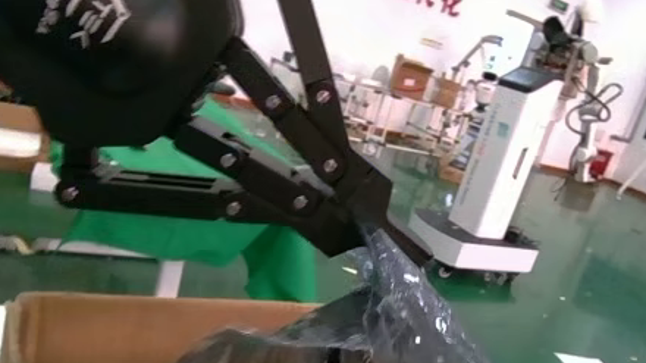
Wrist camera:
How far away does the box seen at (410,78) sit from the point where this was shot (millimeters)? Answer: 5731 millimeters.
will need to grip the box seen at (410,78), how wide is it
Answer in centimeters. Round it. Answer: 37 centimeters.
